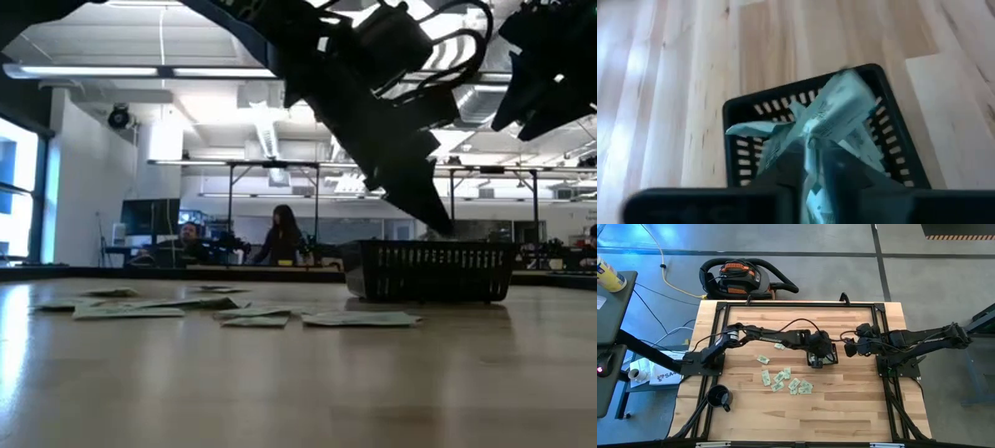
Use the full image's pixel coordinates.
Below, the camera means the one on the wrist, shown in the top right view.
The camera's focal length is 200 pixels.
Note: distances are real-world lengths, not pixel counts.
[request] Any idea how far the spot at [975, 105] is from the spot at [908, 41]?
[reply] 8.0 cm.
[request] Estimate the distance from the camera to the spot at [908, 41].
[reply] 19.5 cm.
[request] For this photo, is the spot at [972, 81] or the spot at [730, 131] closer to the camera?
[reply] The spot at [730, 131].
[request] Tell me the distance from the camera to the spot at [975, 105].
[reply] 16.5 cm.
[request] What is the distance between the camera and the spot at [662, 204]?
[reply] 3.7 cm.
[request] In this photo, does the spot at [804, 148] lie less than 7 cm from the point the shot was taken from? (yes/no)
[reply] No.
[request] Taking depth into account, what's the distance between the spot at [972, 81] and the spot at [730, 131]?
[reply] 20.3 cm.
[request] the depth at the spot at [607, 95]?
[reply] 23.7 cm.
